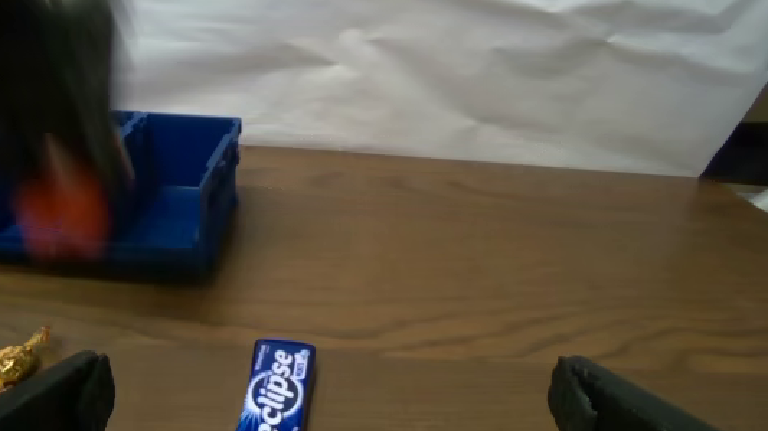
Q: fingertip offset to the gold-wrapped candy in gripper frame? Left 192 millimeters, down 134 millimeters, forward 126 millimeters.
